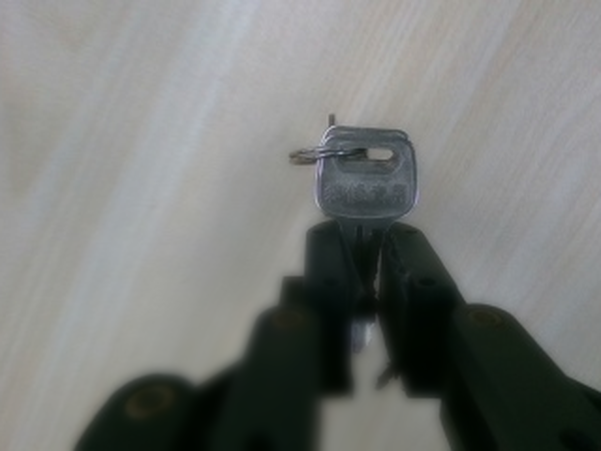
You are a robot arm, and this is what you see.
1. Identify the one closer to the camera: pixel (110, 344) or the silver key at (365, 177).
The silver key at (365, 177)
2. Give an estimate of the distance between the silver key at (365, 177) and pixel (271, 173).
5.6 centimetres
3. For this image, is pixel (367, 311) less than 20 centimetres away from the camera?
Yep
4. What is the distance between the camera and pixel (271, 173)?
15.2 centimetres
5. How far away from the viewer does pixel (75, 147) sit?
15.6 centimetres
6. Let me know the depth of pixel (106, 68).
15.1 centimetres
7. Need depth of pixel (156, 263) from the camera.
16.1 centimetres
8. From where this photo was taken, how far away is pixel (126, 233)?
16.0 centimetres
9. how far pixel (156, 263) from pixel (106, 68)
7.3 centimetres
